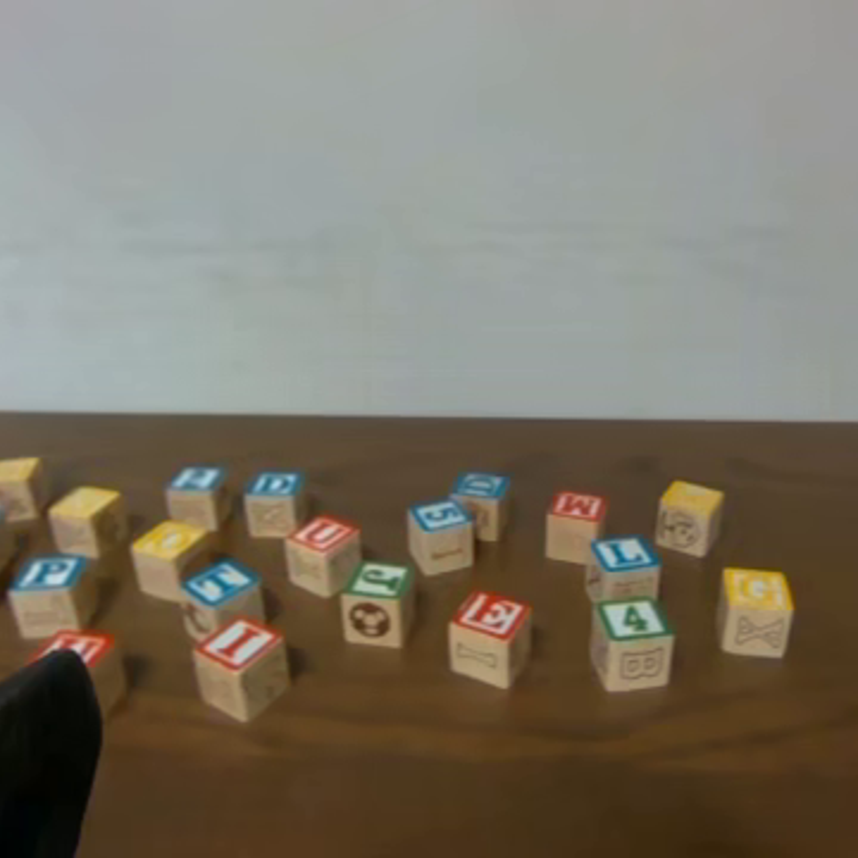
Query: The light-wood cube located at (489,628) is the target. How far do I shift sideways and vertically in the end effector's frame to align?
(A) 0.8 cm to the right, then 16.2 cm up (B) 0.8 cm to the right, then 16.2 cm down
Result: B
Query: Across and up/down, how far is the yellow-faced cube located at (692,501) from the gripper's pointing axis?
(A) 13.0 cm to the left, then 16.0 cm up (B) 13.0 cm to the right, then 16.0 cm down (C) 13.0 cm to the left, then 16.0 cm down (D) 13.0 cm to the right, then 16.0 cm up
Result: B
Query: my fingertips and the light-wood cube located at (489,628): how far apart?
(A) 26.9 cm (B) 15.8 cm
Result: A
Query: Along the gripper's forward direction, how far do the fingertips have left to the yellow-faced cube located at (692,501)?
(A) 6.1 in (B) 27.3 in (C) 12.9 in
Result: C
